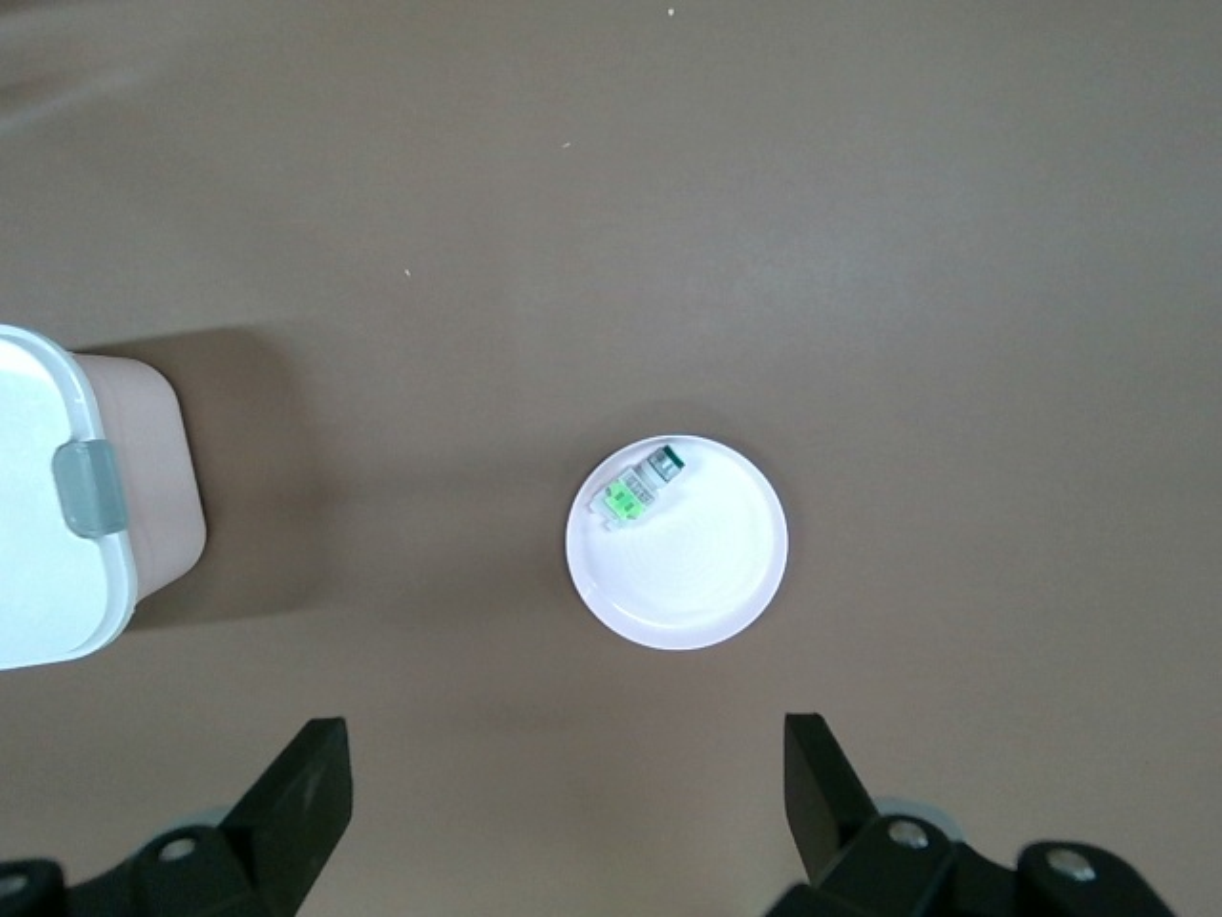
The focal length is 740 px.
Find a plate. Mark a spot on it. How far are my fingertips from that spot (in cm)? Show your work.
Where the fingertips would meet: pixel (566, 730), depth ≈ 16.4 cm
Plate: pixel (699, 583), depth ≈ 63.6 cm
Forward = object depth - fingertip depth = 63.6 - 16.4 = 47.2 cm
Right of the fingertips ≈ 8.3 cm
Down from the fingertips ≈ 4.5 cm
Distance = √(forward² + right² + down²) = √(47.2² + 8.3² + 4.5²) = 48.1 cm
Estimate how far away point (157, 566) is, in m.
0.570
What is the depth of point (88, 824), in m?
0.716
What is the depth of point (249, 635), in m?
0.676
